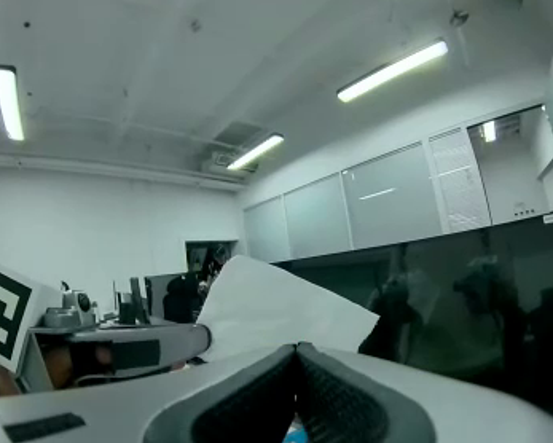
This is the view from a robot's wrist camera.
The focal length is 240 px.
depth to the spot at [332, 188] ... 130 in
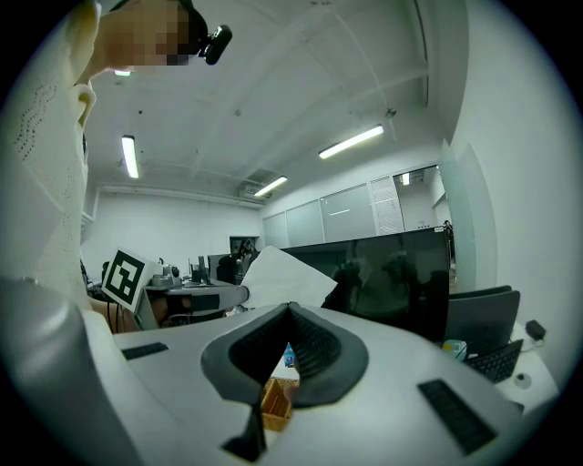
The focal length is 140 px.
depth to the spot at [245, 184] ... 162 in
